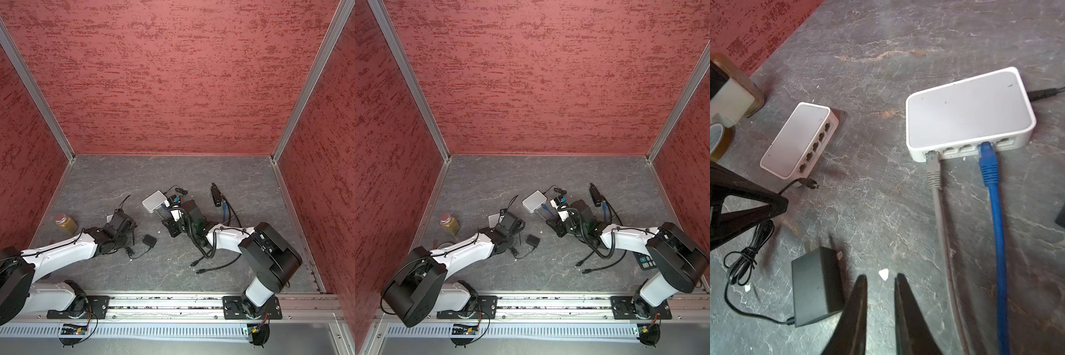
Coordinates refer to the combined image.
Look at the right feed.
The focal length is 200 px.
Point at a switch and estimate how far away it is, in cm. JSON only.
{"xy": [800, 141], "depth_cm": 25.5}
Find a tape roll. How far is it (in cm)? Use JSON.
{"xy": [710, 141], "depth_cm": 37.0}
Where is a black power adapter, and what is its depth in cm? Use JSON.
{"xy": [816, 285], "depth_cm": 16.6}
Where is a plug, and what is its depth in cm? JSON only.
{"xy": [808, 184], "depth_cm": 23.8}
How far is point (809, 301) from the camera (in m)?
0.163
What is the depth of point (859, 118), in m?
0.264
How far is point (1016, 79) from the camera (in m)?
0.176
